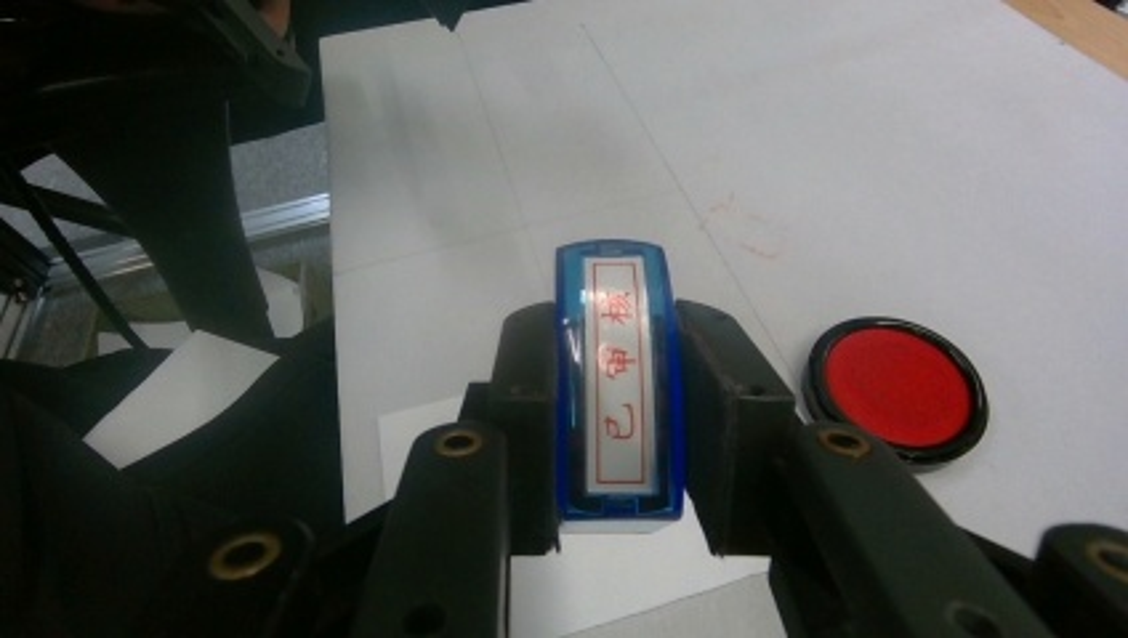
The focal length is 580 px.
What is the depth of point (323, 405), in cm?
28.2
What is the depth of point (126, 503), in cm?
23.4
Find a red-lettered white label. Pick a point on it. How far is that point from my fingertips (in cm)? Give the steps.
Where the fingertips would meet: at (608, 362), depth ≈ 11.2 cm
Red-lettered white label: at (615, 312), depth ≈ 9.4 cm
Forward = object depth − fingertip depth = 9.4 − 11.2 = -1.8 cm
Right of the fingertips ≈ 0.0 cm
Down from the fingertips ≈ -0.9 cm
Distance = √(forward² + right² + down²) = √((-1.8)² + 0.0² + (-0.9)²) = 2.0 cm
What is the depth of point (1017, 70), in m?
0.374
